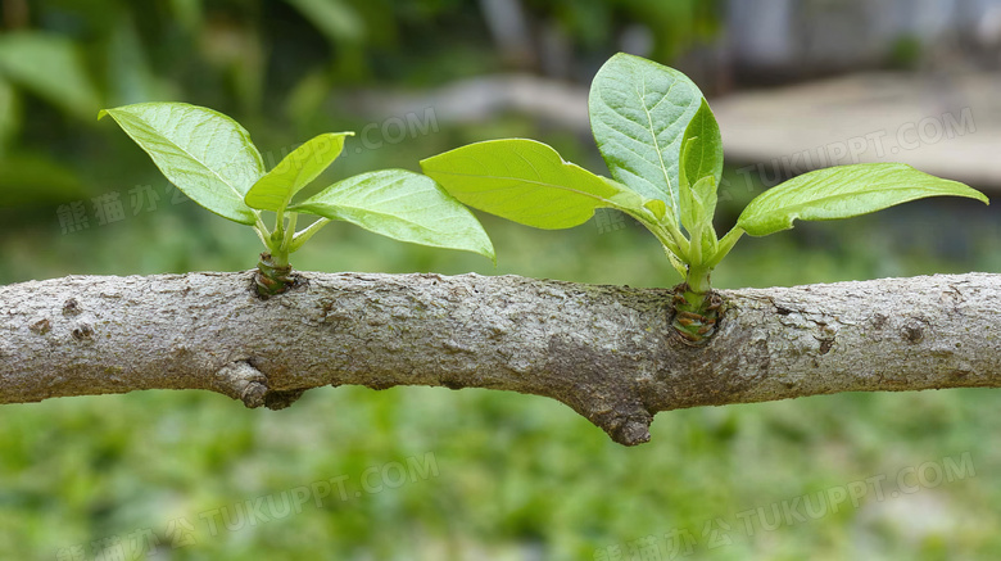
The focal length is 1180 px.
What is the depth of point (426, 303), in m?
0.248
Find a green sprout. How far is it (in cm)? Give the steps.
Location: (664, 180)
Opposite edges: (425, 161), (983, 199)
Span in pixels = √((983 - 425)² + (199 - 161)²) = 559 px
Real span ≈ 11.8 cm
Depth = focal length · real span / span in pixels = 1180 · 11.8 / 559 = 24.9 cm
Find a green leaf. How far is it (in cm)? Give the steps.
Location: (845, 194)
Opposite edges: (742, 212), (986, 197)
Span in pixels = √((986 - 742)² + (212 - 197)²) = 244 px
Real span ≈ 4.9 cm
Depth = focal length · real span / span in pixels = 1180 · 4.9 / 244 = 23.7 cm
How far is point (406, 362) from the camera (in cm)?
24.9
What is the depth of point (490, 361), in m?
0.248
